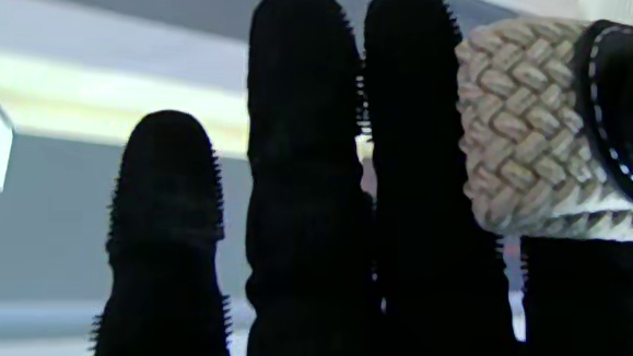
Query: what is distance of pixel x=208, y=19 to the camera
Tell me briefly.
Result: 14.8 in, roughly.
Query: Report the depth value at pixel x=625, y=297. Tell me briefly.
Result: The camera is 4.0 in from pixel x=625, y=297.
Query: How far does pixel x=183, y=249 lie from the point of view of this shot? Tell me briefly.
Result: I'd say 4.4 in.
Query: depth of pixel x=218, y=23
Tell me briefly.
Result: The depth is 14.9 in.
Query: Which object has the greater depth, pixel x=630, y=204 or pixel x=145, y=80? Tell me briefly.
Result: Pixel x=145, y=80 is farther.
Query: Report the depth value at pixel x=489, y=52. Tell me briefly.
Result: Around 3.7 in.
Query: distance from pixel x=145, y=80 to pixel x=630, y=204? Tell me briefly.
Result: It comes to 12.4 in.
Query: Please determine how far apart pixel x=183, y=249 and pixel x=218, y=23 are. Tell me briefly.
Result: It comes to 11.4 in.
